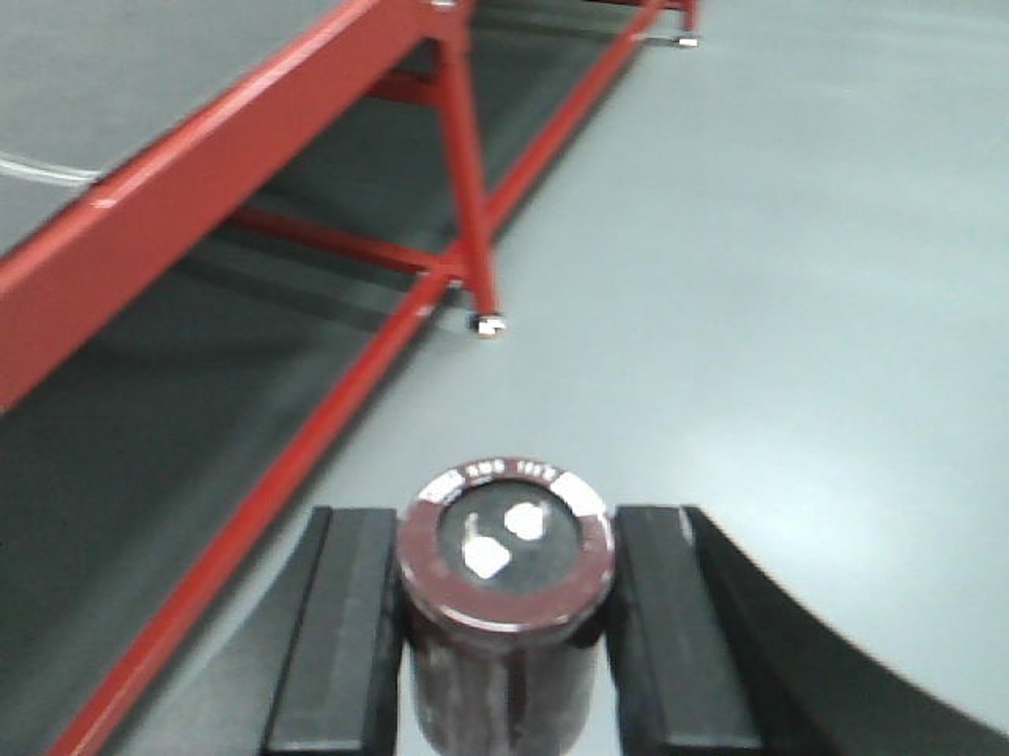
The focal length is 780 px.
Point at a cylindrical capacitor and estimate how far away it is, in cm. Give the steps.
Location: (506, 539)
Edge pixels: (412, 607), (596, 607)
Apparent size = 596 - 412 = 184 px
True size ≈ 2.5 cm
Distance = focal length · true size / apparent size = 780 · 2.5 / 184 = 10.6 cm
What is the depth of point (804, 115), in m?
2.085
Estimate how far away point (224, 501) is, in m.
1.345
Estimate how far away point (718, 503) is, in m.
1.315
